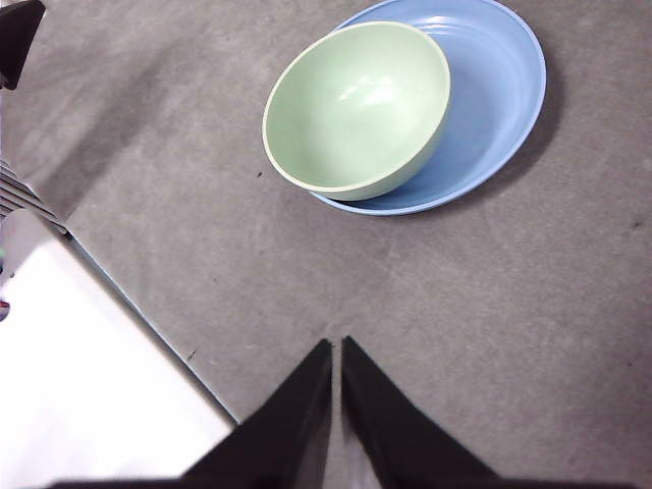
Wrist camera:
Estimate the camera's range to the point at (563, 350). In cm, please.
26.6
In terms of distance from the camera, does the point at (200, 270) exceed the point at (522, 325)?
Yes.
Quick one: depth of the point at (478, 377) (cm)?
27.7
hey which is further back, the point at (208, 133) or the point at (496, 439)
point at (208, 133)
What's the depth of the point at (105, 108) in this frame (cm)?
51.5
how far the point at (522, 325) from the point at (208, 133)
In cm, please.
32.4
